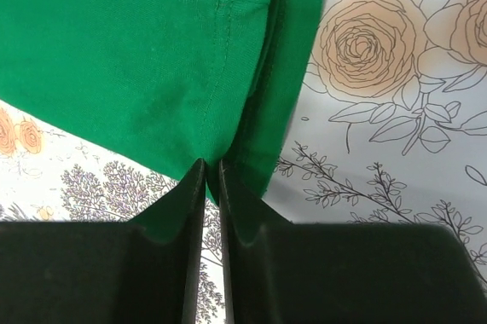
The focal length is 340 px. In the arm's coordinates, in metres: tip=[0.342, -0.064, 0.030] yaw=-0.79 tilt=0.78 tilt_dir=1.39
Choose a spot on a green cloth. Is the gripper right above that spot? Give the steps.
Green cloth: at (135, 31)
Where the gripper would land: (219, 160)
Offset right in the image ≈ -0.055 m
Offset up in the image ≈ 0.058 m
Image right, in the arm's axes = (cos(yaw), sin(yaw)) = (cos(-0.79), sin(-0.79)) = (0.704, -0.710)
Image up, in the arm's axes = (-sin(yaw), cos(yaw)) = (0.710, 0.704)
Move = offset right × image right + offset up × image up = -0.055 × (0.704, -0.710) + 0.058 × (0.710, 0.704) = (0.002, 0.080) m
New position = tip + move = (0.342, -0.064) + (0.002, 0.080) = (0.344, 0.016) m
Length of the move = √(0.002² + 0.080²) = 0.080 m
Lined up (within 0.02 m)? 0.080 ≥ 0.02, so no
